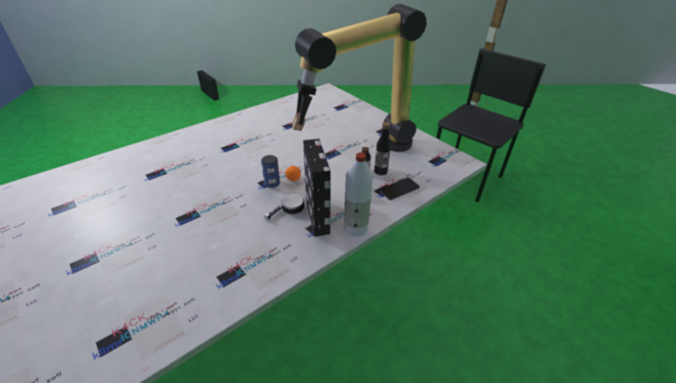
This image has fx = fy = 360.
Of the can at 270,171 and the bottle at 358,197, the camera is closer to the bottle.
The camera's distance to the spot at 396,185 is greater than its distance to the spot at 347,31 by 0.21 m.
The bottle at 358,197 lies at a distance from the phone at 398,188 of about 0.36 m.
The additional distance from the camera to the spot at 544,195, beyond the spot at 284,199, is 1.20 m.
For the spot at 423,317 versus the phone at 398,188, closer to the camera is the phone at 398,188.
